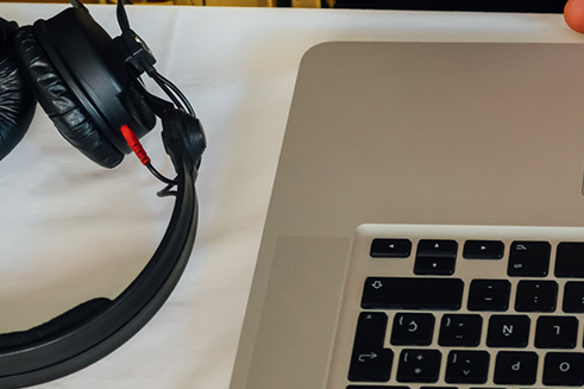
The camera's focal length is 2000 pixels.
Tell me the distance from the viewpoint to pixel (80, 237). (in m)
0.871 m
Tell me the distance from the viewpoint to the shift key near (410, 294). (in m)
0.824 m
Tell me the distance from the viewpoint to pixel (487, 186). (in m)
0.859 m
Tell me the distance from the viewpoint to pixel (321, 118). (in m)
0.895 m
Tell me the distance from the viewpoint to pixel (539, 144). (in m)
0.875 m
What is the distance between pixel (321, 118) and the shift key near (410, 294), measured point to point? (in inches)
4.2 in
